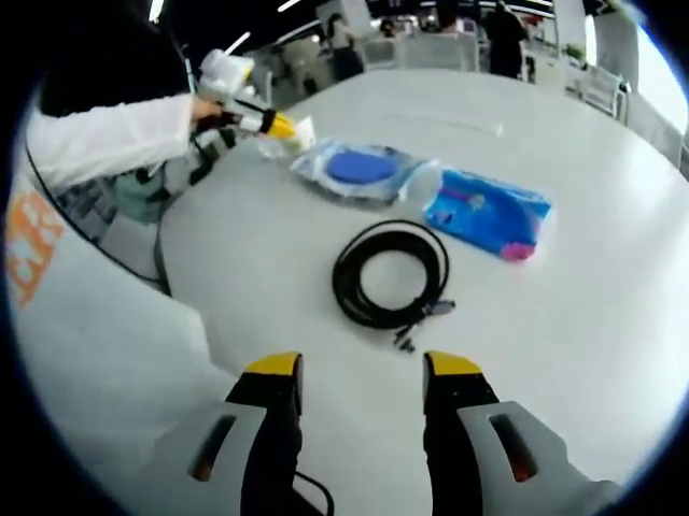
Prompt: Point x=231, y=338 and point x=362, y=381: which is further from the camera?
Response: point x=231, y=338

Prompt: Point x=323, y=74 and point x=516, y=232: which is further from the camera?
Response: point x=323, y=74

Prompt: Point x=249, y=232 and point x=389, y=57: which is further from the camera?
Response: point x=389, y=57

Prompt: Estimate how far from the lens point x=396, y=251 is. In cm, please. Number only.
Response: 23.2

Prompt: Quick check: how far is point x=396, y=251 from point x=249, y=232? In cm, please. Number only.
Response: 22.4

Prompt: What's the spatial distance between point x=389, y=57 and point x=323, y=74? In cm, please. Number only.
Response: 207.7

